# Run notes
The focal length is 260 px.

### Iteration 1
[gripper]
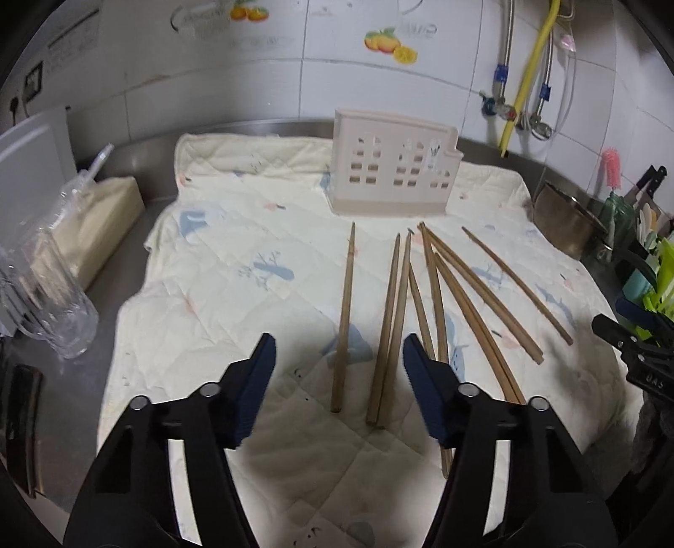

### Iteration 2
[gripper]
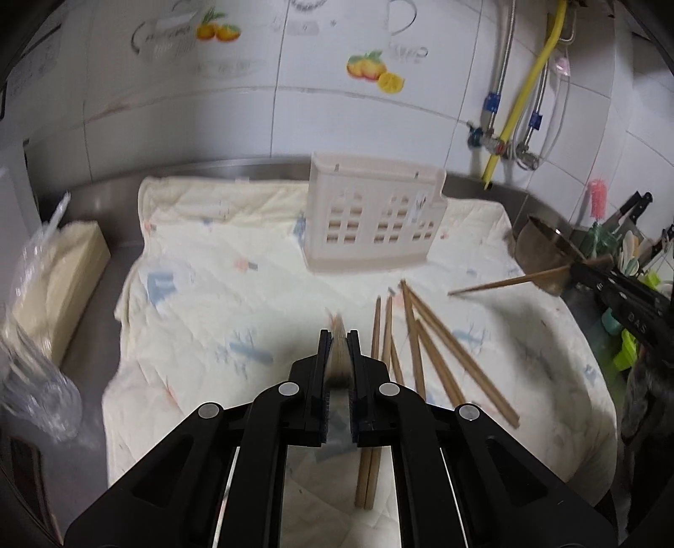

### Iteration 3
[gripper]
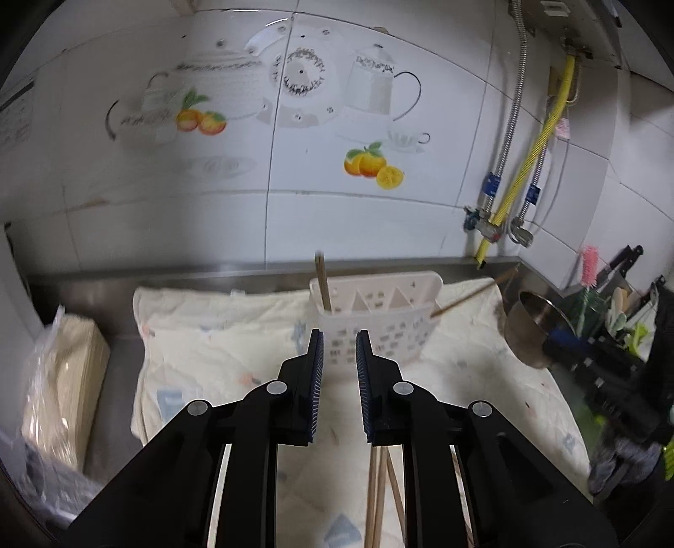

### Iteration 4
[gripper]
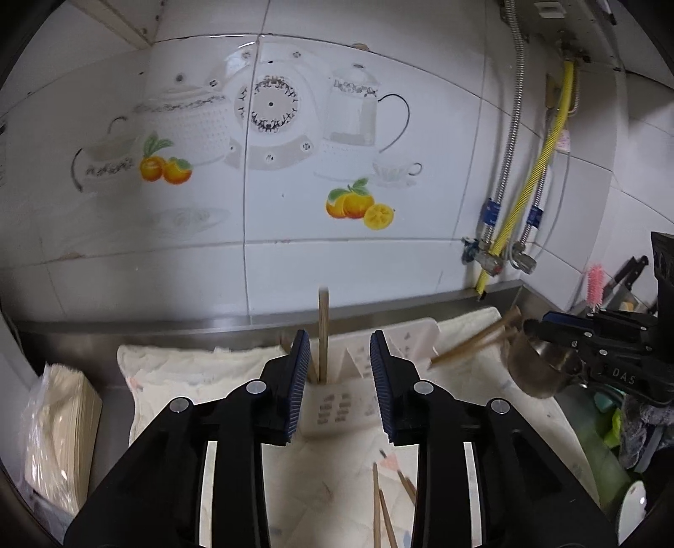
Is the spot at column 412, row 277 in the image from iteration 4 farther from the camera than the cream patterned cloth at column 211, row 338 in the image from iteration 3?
Yes.

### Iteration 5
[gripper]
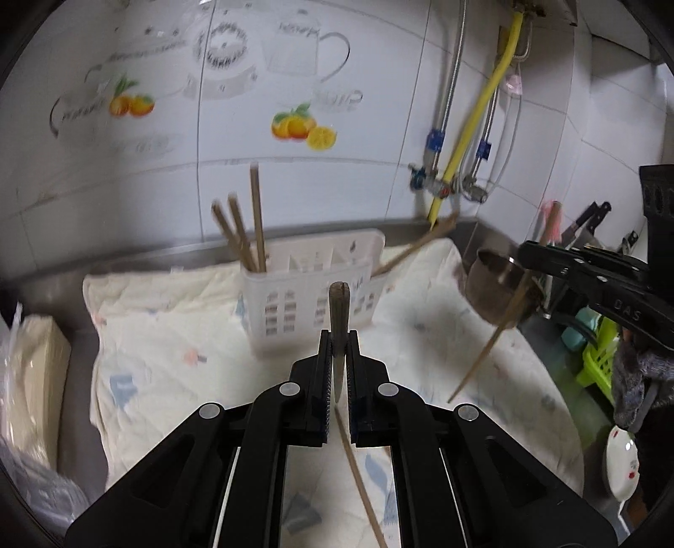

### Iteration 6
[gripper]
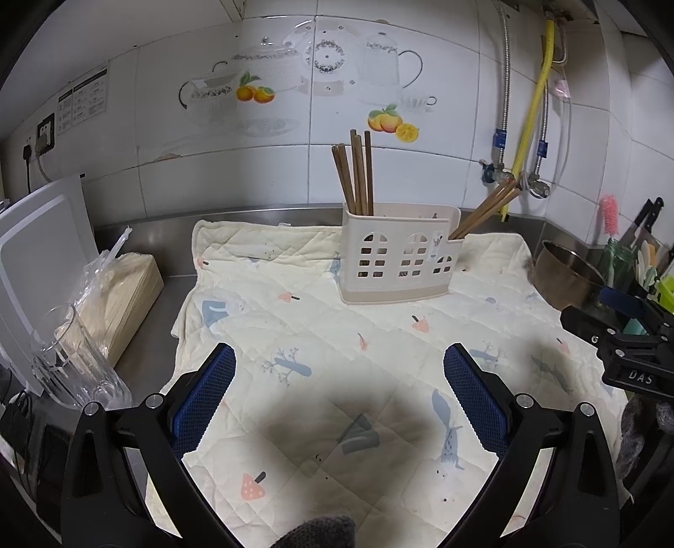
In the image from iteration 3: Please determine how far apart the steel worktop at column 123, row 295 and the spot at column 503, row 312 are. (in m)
0.792m.
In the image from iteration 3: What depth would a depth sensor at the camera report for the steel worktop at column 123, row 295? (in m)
0.288m.
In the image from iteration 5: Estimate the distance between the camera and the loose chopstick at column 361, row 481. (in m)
0.211m.
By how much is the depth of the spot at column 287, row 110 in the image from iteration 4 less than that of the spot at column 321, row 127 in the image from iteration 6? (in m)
0.152m.
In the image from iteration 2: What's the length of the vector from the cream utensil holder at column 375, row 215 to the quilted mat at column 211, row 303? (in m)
0.219m.
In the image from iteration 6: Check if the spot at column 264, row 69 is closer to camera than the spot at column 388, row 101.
Yes.
